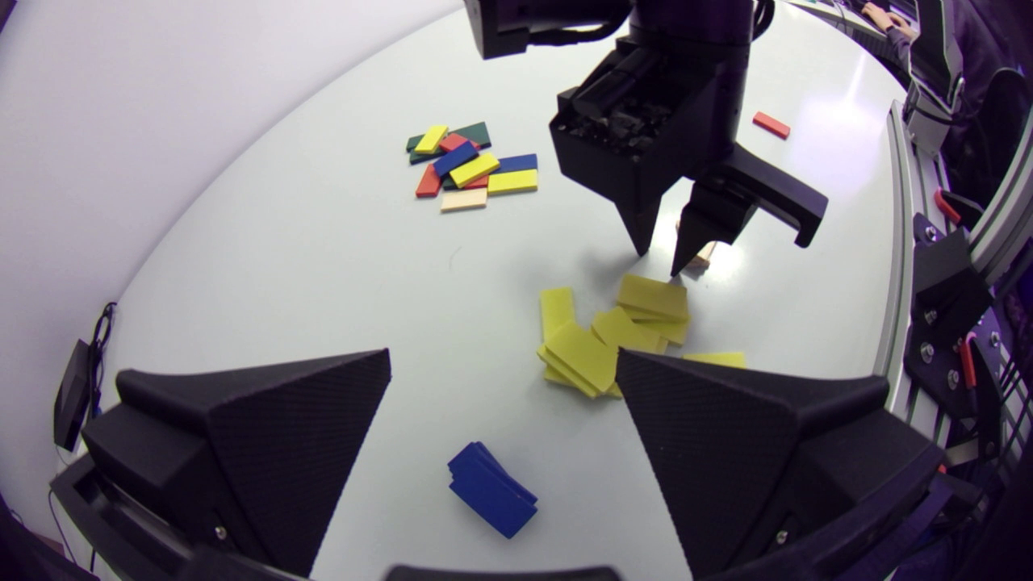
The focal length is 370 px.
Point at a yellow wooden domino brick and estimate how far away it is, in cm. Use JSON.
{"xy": [482, 164], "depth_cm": 31.8}
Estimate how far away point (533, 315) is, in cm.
23.8
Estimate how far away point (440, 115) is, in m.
0.408
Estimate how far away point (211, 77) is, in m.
0.440
